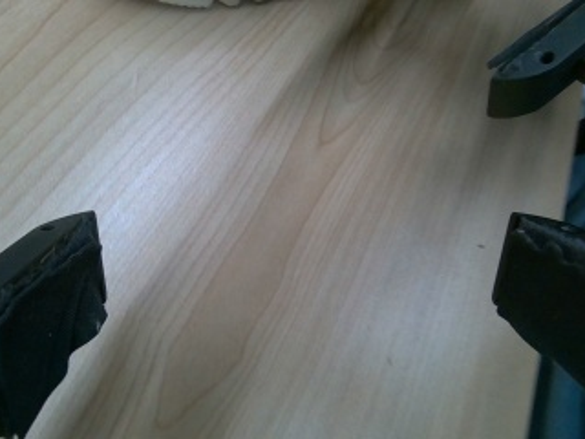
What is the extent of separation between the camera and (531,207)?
0.704ft

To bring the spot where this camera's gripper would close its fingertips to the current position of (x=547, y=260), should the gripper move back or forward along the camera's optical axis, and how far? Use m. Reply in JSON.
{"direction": "back", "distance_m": 0.033}

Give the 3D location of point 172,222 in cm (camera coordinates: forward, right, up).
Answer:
(14.4, -4.5, -0.1)

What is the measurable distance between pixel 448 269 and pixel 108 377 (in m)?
0.14

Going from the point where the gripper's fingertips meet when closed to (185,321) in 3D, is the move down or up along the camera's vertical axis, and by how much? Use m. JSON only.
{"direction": "down", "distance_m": 0.033}

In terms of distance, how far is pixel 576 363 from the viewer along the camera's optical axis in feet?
0.24

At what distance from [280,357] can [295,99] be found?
0.374 feet

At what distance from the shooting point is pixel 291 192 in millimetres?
167

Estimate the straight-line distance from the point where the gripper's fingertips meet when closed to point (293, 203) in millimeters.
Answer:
54

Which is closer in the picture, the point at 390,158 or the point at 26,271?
the point at 26,271

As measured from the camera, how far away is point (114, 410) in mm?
117

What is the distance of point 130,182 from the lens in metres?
0.14

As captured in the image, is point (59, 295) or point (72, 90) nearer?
point (59, 295)

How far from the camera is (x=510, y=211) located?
209 millimetres

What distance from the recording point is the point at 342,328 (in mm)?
154

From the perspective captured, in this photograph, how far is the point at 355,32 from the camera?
0.22 meters

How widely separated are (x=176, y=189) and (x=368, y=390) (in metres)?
0.10

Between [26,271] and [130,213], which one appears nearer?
[26,271]

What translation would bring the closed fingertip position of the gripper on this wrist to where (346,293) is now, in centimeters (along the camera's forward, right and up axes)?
(4.8, 2.1, -2.7)

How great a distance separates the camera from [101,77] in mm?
154

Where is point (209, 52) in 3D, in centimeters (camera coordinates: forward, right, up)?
(17.8, -3.8, 7.6)

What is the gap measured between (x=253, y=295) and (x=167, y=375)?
0.04m

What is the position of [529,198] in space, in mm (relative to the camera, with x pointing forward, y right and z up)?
(217, 122, 11)

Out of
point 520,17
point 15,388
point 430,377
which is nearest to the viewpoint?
point 15,388

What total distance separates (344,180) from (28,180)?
0.12 metres

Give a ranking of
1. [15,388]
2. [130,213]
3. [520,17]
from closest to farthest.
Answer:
[15,388] < [130,213] < [520,17]
